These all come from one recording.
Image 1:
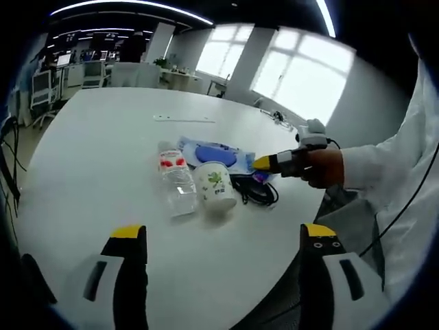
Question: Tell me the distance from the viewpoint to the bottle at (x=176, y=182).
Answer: about 228 mm

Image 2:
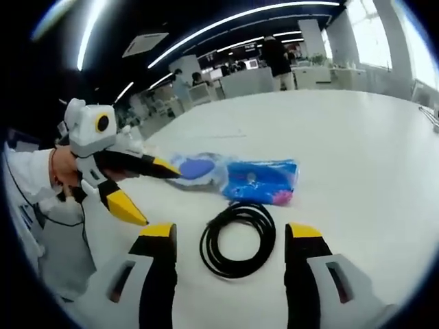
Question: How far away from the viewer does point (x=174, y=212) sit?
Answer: about 272 mm

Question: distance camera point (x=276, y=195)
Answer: about 224 mm

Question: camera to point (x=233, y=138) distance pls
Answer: about 466 mm

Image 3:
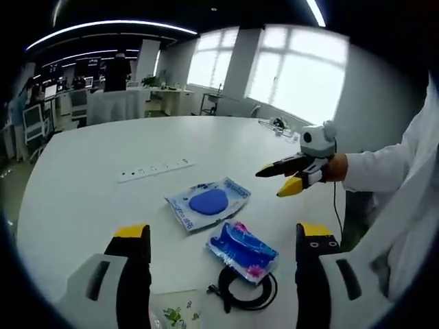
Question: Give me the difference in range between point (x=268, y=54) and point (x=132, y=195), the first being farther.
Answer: about 1756 mm

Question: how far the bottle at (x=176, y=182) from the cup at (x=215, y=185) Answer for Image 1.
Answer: about 66 mm

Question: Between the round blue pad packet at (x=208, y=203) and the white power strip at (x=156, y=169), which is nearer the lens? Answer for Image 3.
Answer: the round blue pad packet

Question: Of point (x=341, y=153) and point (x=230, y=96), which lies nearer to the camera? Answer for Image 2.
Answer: point (x=341, y=153)

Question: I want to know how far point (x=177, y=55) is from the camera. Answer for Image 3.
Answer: about 4030 mm

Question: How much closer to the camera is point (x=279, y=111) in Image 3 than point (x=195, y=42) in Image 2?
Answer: 1659 mm

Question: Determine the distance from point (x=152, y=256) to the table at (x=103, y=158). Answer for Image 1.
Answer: about 240 mm

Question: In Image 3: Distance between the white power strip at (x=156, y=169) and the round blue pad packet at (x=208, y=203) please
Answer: about 210 mm

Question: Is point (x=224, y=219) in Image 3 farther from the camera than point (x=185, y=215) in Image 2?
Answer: yes

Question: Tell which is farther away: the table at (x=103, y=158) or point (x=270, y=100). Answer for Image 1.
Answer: point (x=270, y=100)

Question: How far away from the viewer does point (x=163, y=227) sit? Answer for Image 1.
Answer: about 197 mm

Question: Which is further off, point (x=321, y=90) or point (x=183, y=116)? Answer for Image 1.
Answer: point (x=321, y=90)

